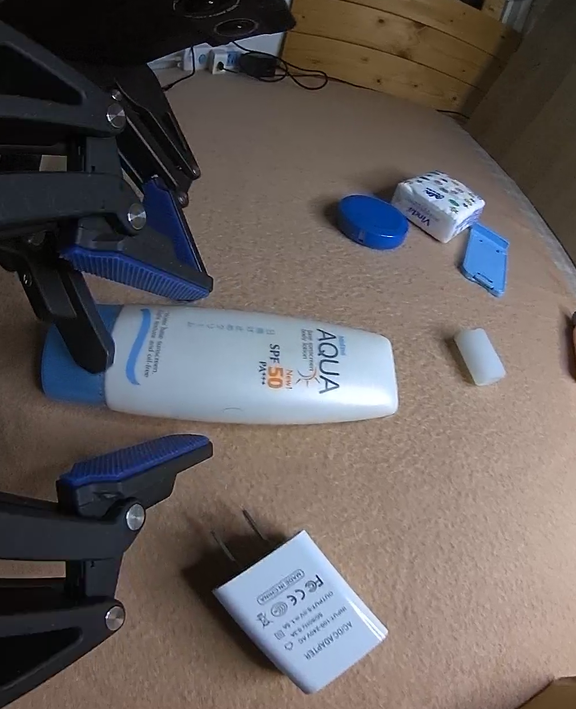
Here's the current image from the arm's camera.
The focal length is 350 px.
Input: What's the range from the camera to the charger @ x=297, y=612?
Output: 82 mm
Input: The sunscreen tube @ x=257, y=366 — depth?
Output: 124 mm
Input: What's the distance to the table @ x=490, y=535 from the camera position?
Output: 122 mm
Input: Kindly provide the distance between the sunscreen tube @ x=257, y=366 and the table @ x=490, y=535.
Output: 126 mm
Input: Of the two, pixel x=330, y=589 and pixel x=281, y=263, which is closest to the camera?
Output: pixel x=330, y=589
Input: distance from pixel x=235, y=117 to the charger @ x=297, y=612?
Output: 424 mm
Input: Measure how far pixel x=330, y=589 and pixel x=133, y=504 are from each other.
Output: 62 mm
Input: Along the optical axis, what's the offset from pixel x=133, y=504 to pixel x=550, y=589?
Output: 31 mm
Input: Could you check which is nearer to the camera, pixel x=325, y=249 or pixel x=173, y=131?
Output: pixel x=173, y=131
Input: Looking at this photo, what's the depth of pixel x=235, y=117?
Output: 328 mm
